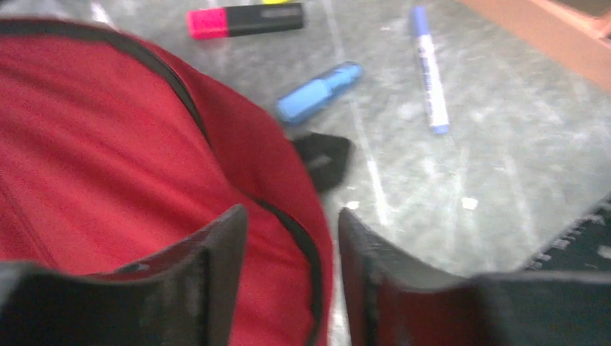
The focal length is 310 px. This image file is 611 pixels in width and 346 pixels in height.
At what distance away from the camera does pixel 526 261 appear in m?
0.27

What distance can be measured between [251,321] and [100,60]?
0.644 feet

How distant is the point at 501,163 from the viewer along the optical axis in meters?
0.28

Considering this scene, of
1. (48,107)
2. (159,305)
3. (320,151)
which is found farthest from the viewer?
(320,151)

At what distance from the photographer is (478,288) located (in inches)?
1.39

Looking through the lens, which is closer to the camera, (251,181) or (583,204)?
(251,181)

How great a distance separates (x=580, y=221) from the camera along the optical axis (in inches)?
10.96

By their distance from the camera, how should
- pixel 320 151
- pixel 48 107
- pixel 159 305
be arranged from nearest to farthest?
pixel 159 305, pixel 48 107, pixel 320 151

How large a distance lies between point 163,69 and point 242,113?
59mm

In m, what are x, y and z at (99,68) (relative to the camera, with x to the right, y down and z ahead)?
(-0.136, -0.071, 0.204)

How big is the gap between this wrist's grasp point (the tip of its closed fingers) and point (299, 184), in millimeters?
67

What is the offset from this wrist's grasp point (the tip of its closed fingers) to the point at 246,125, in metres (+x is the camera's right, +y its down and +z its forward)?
(-0.034, -0.052, 0.067)

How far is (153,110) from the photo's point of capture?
20.6cm

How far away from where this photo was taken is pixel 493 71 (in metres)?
0.29

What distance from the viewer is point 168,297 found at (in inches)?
2.42

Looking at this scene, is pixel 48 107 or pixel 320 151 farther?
pixel 320 151

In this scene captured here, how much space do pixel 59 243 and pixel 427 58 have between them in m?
0.32

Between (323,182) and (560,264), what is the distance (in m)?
0.22

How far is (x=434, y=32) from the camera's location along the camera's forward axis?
29.5 cm

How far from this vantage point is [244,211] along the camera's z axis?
0.450ft

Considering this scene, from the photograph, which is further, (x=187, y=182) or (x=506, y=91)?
(x=506, y=91)

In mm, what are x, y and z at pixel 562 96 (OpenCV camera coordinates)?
(244, -74, 291)

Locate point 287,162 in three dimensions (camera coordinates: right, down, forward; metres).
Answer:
(-0.012, -0.009, 0.216)

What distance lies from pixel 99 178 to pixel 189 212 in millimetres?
64

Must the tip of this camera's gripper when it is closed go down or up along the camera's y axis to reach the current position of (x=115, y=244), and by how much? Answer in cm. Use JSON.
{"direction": "down", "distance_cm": 2.6}

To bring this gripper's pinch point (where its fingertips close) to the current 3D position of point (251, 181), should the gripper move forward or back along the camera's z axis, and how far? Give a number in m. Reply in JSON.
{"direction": "forward", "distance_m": 0.064}

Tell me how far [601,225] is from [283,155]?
29.5cm
